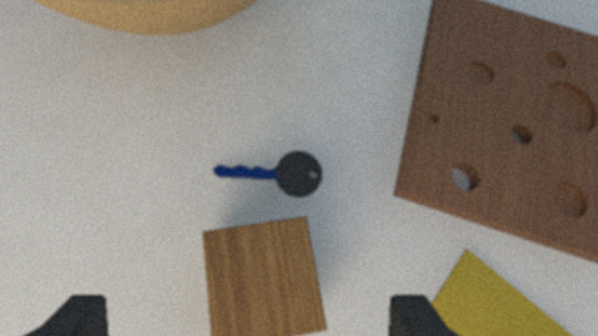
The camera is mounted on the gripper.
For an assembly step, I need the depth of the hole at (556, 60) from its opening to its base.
0.3cm

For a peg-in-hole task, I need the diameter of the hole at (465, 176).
1.5cm

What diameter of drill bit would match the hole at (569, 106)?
3.3cm

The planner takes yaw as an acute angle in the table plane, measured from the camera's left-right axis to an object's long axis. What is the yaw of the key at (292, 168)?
9°

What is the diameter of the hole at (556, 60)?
1.2cm

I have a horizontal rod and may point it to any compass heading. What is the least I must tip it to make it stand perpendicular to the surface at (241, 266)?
90°

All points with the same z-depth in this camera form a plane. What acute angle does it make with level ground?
19°

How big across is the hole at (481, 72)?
1.5cm

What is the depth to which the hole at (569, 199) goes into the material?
0.4cm

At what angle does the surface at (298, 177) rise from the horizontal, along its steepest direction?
0°

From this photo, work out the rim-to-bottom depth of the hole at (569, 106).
0.4cm

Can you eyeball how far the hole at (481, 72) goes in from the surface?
0.4cm

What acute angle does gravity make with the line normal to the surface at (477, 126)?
0°

